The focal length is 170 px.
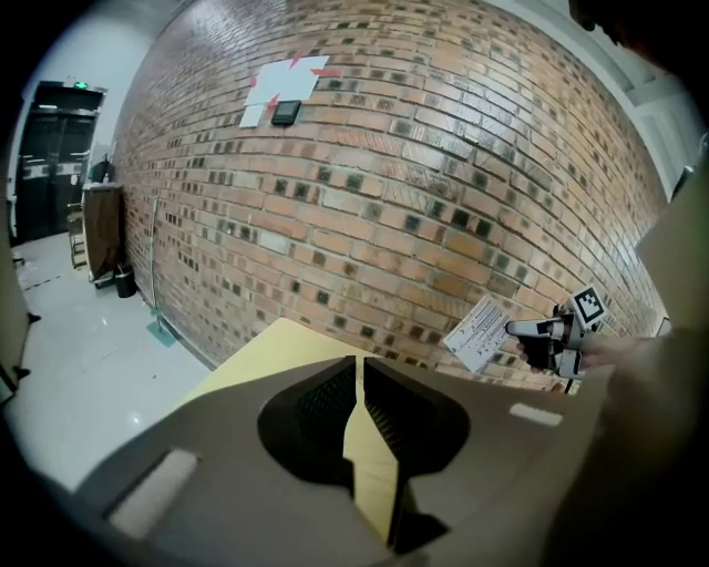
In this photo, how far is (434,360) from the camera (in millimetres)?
527

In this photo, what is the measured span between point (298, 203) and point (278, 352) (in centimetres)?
44.9

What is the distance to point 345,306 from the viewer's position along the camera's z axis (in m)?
0.530

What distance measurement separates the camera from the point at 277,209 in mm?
481

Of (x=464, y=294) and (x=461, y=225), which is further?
(x=464, y=294)

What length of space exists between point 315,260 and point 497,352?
72.5 cm

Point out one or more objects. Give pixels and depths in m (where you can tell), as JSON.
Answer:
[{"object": "card", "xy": [479, 331], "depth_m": 0.279}, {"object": "white sheet", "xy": [291, 79]}, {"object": "brick wall", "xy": [421, 199], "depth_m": 0.401}]

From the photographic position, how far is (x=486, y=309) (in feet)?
0.932

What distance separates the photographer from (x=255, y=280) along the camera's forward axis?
0.573 metres

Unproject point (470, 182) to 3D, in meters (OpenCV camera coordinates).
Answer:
(0.307, -0.262, 0.359)

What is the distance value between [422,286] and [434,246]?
11.9cm

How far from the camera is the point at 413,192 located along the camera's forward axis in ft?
1.308

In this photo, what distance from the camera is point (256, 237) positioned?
1.713 feet

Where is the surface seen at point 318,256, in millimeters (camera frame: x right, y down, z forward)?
(-114, -71, 499)

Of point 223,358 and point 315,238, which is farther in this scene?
point 223,358

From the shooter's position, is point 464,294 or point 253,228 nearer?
point 464,294

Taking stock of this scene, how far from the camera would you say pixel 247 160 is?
1.465 feet

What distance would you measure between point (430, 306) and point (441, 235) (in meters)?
0.210
